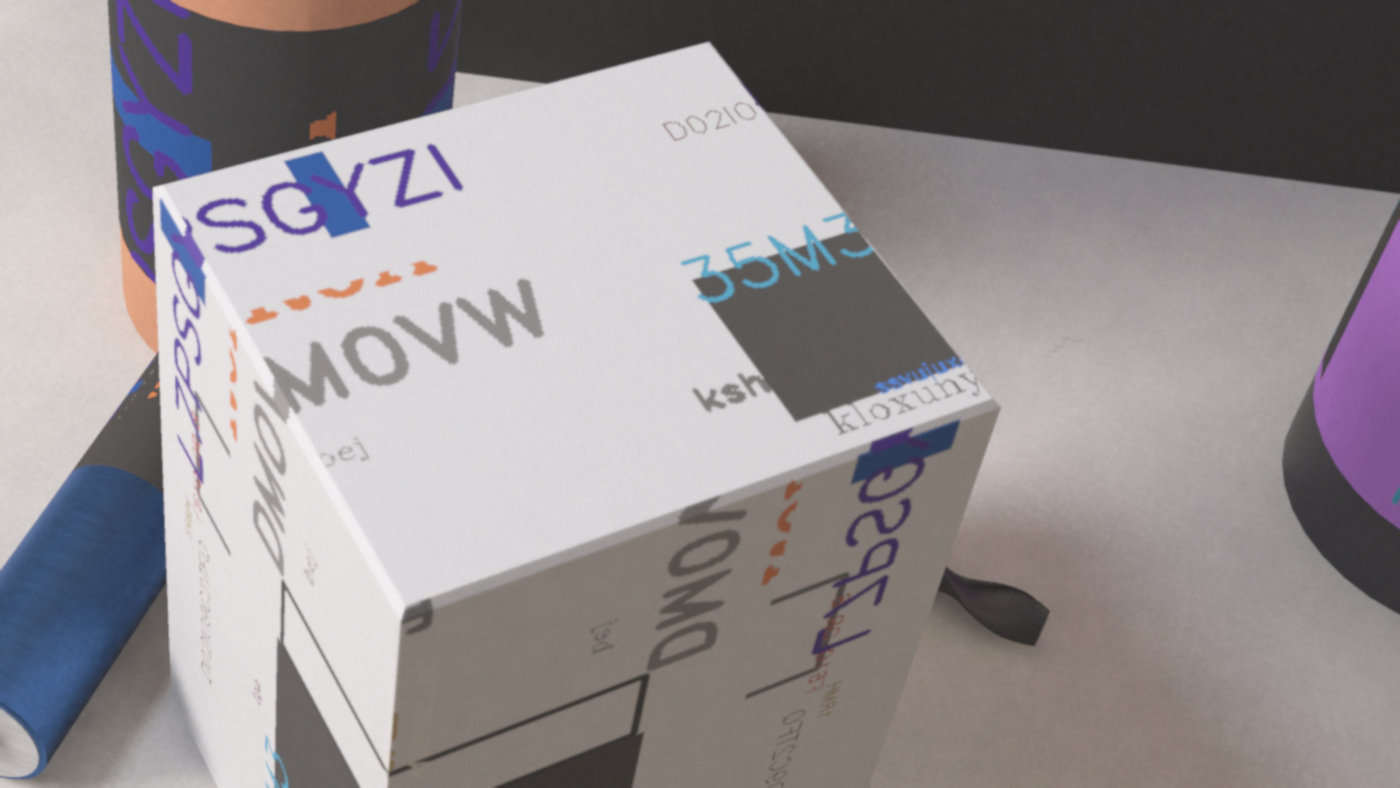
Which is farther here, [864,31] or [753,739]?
[864,31]

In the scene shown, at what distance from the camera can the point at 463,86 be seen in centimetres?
40.0

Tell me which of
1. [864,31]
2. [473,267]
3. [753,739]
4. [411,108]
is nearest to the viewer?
[473,267]

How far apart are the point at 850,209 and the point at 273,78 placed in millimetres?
118

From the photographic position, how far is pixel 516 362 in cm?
23.7

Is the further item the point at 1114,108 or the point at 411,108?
the point at 1114,108

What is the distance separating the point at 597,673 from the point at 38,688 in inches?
3.44

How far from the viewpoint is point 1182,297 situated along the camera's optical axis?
0.390 meters

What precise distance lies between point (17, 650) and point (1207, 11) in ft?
0.687

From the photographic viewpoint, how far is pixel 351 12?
0.300m

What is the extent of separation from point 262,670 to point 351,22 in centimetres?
8.4

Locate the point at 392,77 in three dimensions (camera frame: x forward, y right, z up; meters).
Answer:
(0.312, -0.039, 0.041)

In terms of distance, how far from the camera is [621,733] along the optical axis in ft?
0.826

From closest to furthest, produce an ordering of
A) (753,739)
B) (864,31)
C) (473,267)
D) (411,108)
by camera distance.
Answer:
(473,267) < (753,739) < (411,108) < (864,31)

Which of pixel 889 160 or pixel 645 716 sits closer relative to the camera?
pixel 645 716

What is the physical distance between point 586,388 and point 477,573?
2.5cm

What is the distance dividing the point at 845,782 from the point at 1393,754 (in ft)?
0.296

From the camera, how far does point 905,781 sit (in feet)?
1.051

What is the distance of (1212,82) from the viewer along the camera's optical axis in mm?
398

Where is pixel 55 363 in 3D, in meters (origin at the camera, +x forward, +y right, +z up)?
(0.348, -0.092, 0.004)

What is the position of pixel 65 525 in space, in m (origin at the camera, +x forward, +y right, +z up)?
(0.307, -0.080, -0.017)

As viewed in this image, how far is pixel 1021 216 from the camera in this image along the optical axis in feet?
1.304

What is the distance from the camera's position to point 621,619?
0.235 m
